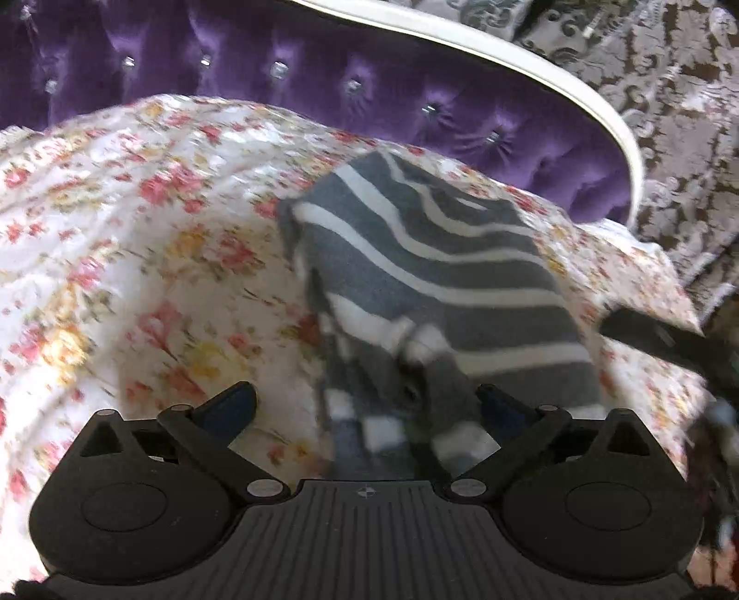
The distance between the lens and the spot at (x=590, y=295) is 12.1 inches.
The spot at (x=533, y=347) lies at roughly 6.3 inches from the camera.
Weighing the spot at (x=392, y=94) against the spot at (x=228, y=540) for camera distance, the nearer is the spot at (x=228, y=540).
